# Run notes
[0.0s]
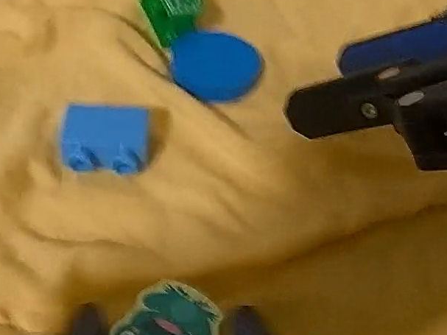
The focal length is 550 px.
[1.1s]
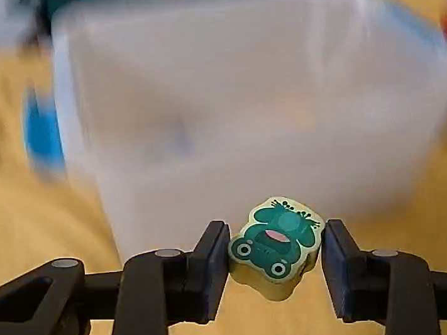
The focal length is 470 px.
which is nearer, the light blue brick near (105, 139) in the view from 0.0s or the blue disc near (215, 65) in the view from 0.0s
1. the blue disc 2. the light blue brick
2. the light blue brick
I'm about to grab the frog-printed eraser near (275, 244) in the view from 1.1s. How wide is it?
2.4cm.
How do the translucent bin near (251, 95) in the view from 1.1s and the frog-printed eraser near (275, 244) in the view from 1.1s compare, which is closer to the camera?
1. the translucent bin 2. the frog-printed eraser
2. the frog-printed eraser
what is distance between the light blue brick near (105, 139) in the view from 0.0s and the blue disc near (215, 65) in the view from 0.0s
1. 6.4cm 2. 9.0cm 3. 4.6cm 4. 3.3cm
1. 6.4cm
